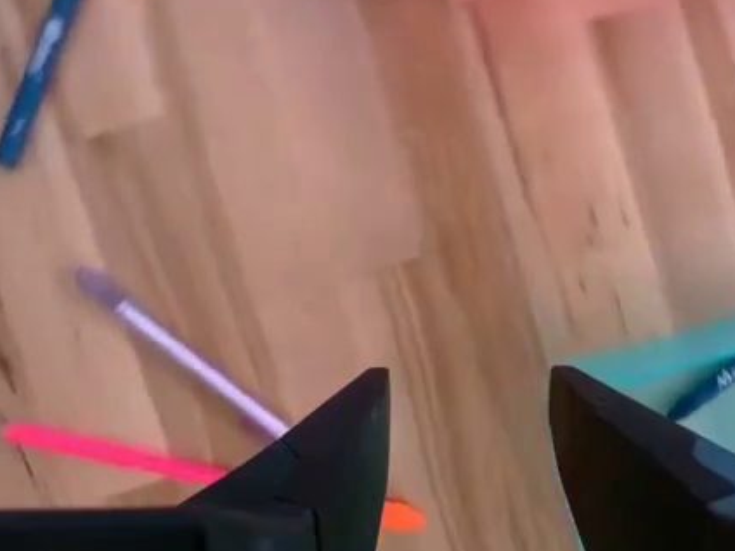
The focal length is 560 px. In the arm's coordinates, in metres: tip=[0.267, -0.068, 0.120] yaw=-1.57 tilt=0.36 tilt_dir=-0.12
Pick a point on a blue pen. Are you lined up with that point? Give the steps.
Blue pen: pixel (28, 103)
Going straight down, the gripper lands at: (435, 336)
Gap right in the picture ≈ -0.165 m
Gap up in the picture ≈ 0.095 m
Picture right, in the arm's axes = (cos(yaw), sin(yaw)) = (cos(-1.57), sin(-1.57)) = (0.001, -1.000)
Picture up, in the arm's axes = (-sin(yaw), cos(yaw)) = (1.000, 0.001)
Move = gap right × picture right + gap up × picture up = -0.165 × (0.001, -1.000) + 0.095 × (1.000, 0.001) = (0.095, 0.165) m
New position = tip + move = (0.267, -0.068) + (0.095, 0.165) = (0.362, 0.097) m
Distance to move = √(0.095² + 0.165²) = 0.190 m
Lined up (within 0.02 m)? 0.190 ≥ 0.02, so no
